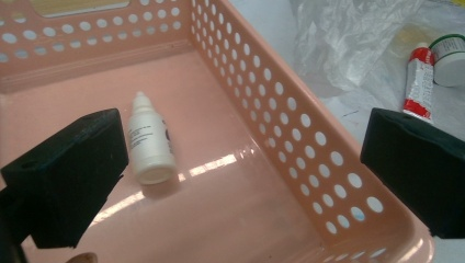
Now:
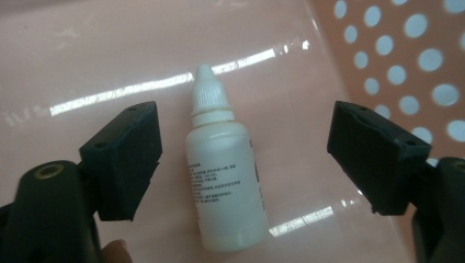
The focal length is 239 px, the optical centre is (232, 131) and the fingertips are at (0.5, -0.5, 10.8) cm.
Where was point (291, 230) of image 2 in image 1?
[194, 175]
